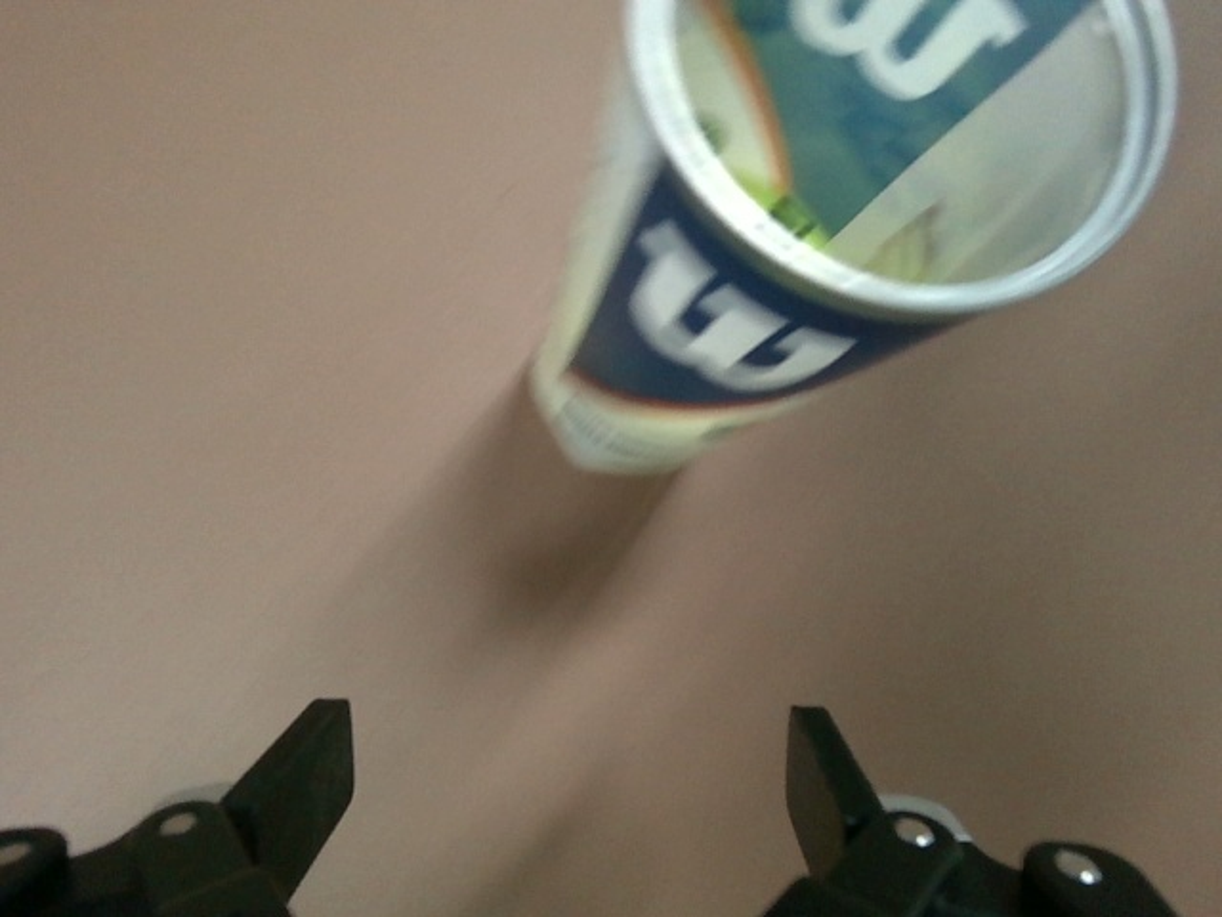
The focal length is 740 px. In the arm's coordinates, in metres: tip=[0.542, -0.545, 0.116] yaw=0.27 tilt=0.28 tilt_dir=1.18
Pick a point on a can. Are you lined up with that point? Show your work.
Can: pixel (833, 180)
Where the gripper would land: (537, 676)
Error right in the image ≈ 0.057 m
Error up in the image ≈ 0.124 m
Image right, in the arm's axes = (cos(yaw), sin(yaw)) = (cos(0.27), sin(0.27)) = (0.964, 0.267)
Image up, in the arm's axes = (-sin(yaw), cos(yaw)) = (-0.267, 0.964)
Move = error right × image right + error up × image up = 0.057 × (0.964, 0.267) + 0.124 × (-0.267, 0.964) = (0.022, 0.135) m
Goal = tip + move = (0.542, -0.545) + (0.022, 0.135) = (0.564, -0.410) m
Length of the move = √(0.022² + 0.135²) = 0.137 m
Lined up (within 0.02 m)? 0.137 ≥ 0.02, so no
